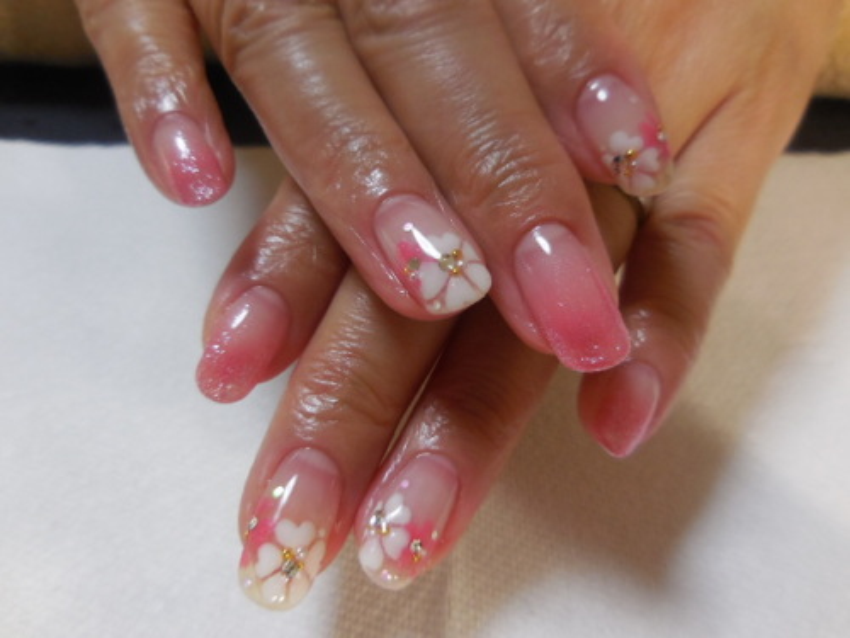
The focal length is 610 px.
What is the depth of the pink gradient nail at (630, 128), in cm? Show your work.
Edge pixels: (591, 79), (664, 187)
Actual size ≈ 2.2 cm
Size in the image = √((664 - 591)² + (187 - 79)²) = 130 px
Depth = focal length · actual size / size in the image = 610 · 2.2 / 130 = 10.3 cm
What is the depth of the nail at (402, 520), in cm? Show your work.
Edge pixels: (423, 452), (385, 588)
Actual size ≈ 2.2 cm
Size in the image = √((423 - 385)² + (588 - 452)²) = 141 px
Depth = focal length · actual size / size in the image = 610 · 2.2 / 141 = 9.5 cm
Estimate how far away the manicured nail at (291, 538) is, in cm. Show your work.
Edge pixels: (309, 447), (264, 607)
Actual size ≈ 2.4 cm
Size in the image = √((309 - 264)² + (607 - 447)²) = 166 px
Depth = focal length · actual size / size in the image = 610 · 2.4 / 166 = 8.8 cm
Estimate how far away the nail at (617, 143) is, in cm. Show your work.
Edge pixels: (591, 79), (665, 187)
Actual size ≈ 2.2 cm
Size in the image = √((665 - 591)² + (187 - 79)²) = 131 px
Depth = focal length · actual size / size in the image = 610 · 2.2 / 131 = 10.2 cm
